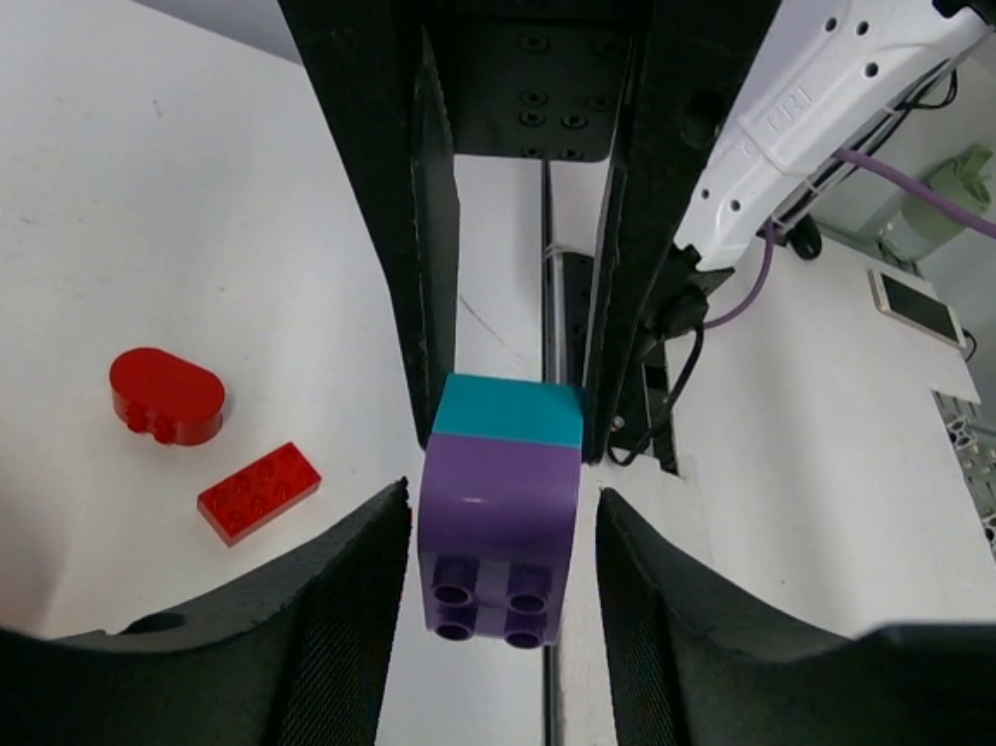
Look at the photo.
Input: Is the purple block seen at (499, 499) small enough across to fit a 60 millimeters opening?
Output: yes
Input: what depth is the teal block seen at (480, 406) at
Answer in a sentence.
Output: The depth of the teal block seen at (480, 406) is 144 millimeters.
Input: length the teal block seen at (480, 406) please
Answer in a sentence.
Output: Lengthwise, the teal block seen at (480, 406) comes in at around 30 millimeters.
